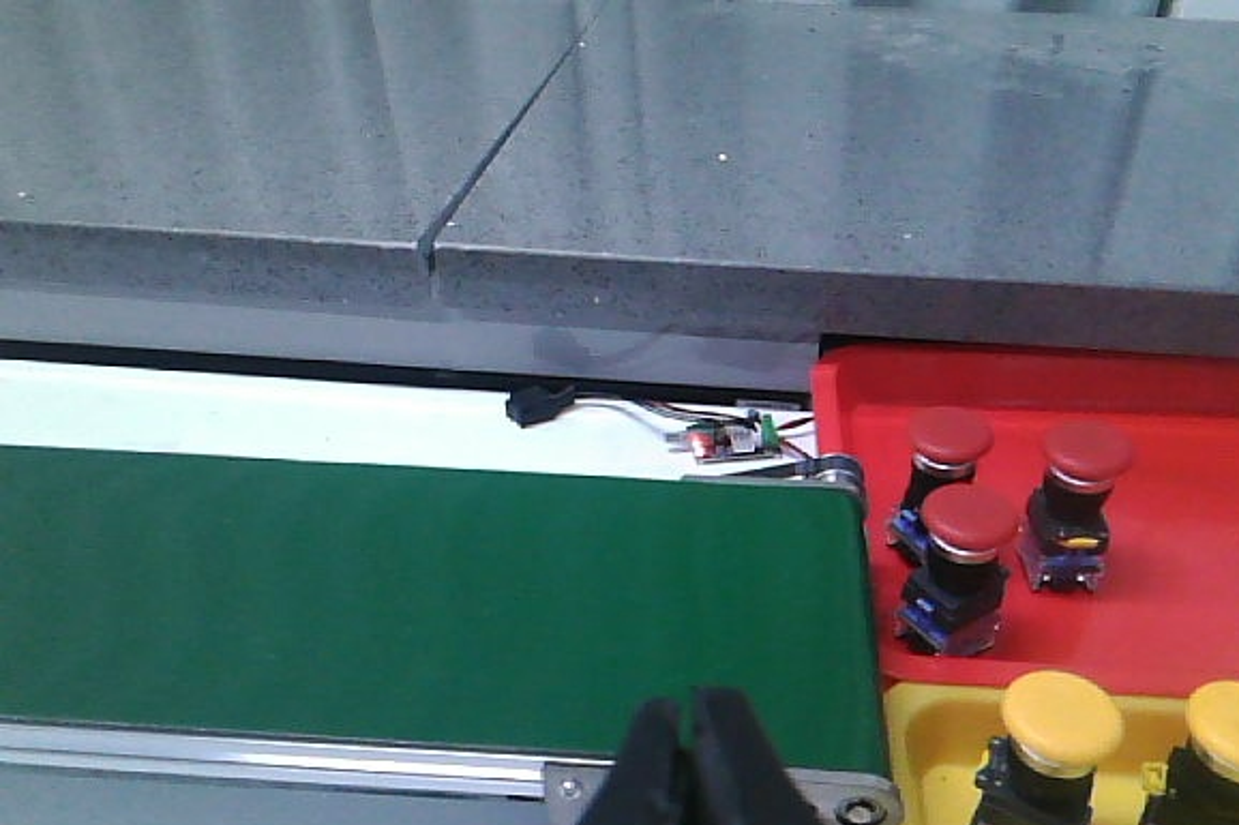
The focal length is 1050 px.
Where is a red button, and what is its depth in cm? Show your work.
Location: (950, 433)
Edge pixels: (912, 436), (991, 436)
Apparent span = 991 - 912 = 79 px
Real span ≈ 3.4 cm
Depth = focal length × real span / apparent span = 1050 × 3.4 / 79 = 45.2 cm
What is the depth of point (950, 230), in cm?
60.6
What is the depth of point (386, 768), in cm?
34.1
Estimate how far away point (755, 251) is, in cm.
58.1
